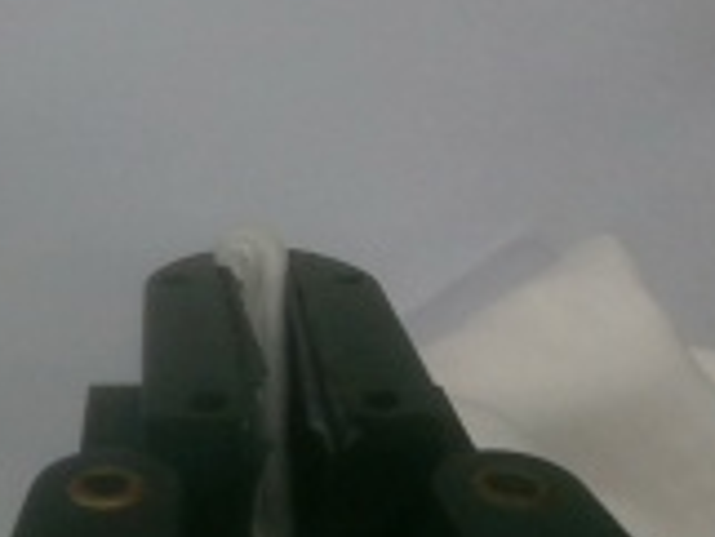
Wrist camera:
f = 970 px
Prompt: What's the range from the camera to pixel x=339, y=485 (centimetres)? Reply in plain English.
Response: About 7.6 centimetres.

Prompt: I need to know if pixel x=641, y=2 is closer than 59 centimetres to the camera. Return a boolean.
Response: True

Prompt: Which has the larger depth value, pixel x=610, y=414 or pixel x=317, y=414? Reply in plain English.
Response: Looks like pixel x=610, y=414.

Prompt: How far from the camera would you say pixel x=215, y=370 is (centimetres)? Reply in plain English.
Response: Pixel x=215, y=370 sits about 8.4 centimetres away.

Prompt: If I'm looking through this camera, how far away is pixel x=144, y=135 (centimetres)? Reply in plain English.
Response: Pixel x=144, y=135 sits about 23.1 centimetres away.

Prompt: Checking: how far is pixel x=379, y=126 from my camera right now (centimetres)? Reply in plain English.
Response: The depth is 26.2 centimetres.

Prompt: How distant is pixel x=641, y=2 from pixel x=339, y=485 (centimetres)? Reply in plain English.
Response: They're about 28.1 centimetres apart.

